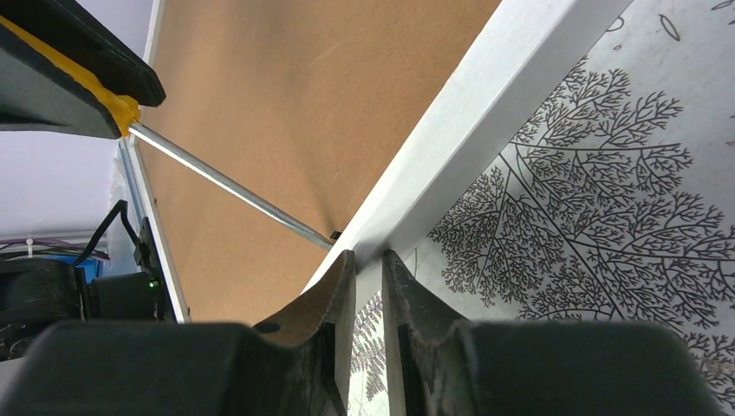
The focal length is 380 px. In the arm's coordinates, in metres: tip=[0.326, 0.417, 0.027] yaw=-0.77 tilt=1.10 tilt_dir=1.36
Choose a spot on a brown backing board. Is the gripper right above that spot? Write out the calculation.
Brown backing board: at (302, 81)
Going straight down, the gripper lands at: (369, 258)
Error right in the image ≈ -0.043 m
Error up in the image ≈ 0.081 m
Image right, in the arm's axes = (cos(yaw), sin(yaw)) = (cos(-0.77), sin(-0.77)) = (0.718, -0.696)
Image up, in the arm's axes = (-sin(yaw), cos(yaw)) = (0.696, 0.718)
Move = error right × image right + error up × image up = -0.043 × (0.718, -0.696) + 0.081 × (0.696, 0.718) = (0.026, 0.088) m
Goal = tip + move = (0.326, 0.417) + (0.026, 0.088) = (0.352, 0.505) m
Distance to move = √(0.026² + 0.088²) = 0.092 m
Lined up (within 0.02 m)? 0.092 ≥ 0.02, so no
